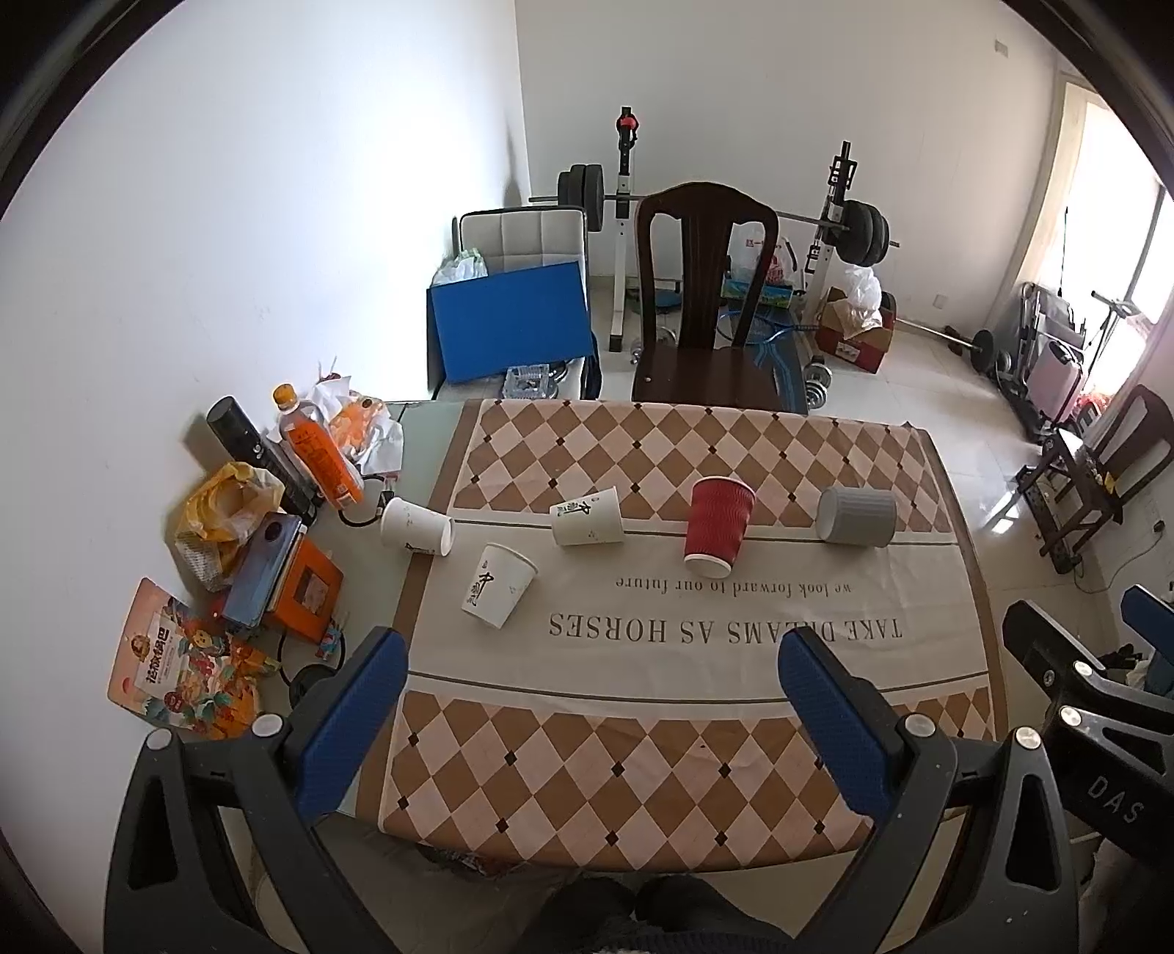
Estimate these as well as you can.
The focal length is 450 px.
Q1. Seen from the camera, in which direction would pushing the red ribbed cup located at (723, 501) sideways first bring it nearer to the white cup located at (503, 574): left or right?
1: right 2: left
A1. 2

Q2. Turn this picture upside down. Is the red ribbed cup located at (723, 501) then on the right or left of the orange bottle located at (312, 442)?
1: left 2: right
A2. 1

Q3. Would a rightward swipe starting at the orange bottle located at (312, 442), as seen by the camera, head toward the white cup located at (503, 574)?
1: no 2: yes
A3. 2

